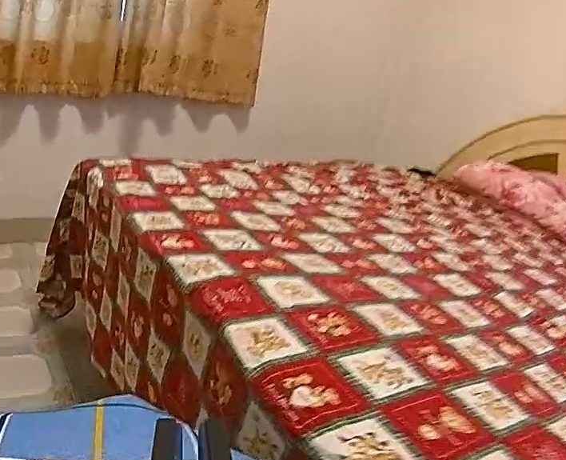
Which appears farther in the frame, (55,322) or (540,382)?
(55,322)

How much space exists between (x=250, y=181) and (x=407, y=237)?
0.424 m

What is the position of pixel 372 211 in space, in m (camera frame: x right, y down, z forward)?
(0.231, -0.050, 1.250)

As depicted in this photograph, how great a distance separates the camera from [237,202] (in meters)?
1.048

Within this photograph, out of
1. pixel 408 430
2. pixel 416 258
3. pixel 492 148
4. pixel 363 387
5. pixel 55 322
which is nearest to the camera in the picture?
pixel 408 430

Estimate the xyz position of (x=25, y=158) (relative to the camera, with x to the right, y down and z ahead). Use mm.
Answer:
(-1061, -331, 1859)

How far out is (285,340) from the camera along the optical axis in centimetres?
55.9

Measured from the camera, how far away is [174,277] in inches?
27.06

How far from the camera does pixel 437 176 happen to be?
2.573 metres

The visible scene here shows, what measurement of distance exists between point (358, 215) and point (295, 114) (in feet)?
4.782

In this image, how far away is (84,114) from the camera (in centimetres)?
194.4

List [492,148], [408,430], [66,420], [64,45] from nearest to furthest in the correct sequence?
[66,420], [408,430], [64,45], [492,148]

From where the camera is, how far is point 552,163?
2.024 metres

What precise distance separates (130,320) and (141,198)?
0.833 feet

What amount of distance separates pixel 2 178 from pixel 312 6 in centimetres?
169.3

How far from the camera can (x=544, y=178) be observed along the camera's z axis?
1.862 m

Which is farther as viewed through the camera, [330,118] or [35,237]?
[330,118]

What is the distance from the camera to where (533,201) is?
1.723 metres

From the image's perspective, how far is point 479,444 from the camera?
1.425 ft

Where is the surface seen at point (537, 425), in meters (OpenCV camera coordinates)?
(0.308, 0.207, 0.488)

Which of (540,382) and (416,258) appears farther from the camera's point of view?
(416,258)

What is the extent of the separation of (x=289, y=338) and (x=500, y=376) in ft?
0.946

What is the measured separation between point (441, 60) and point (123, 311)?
2.339 meters
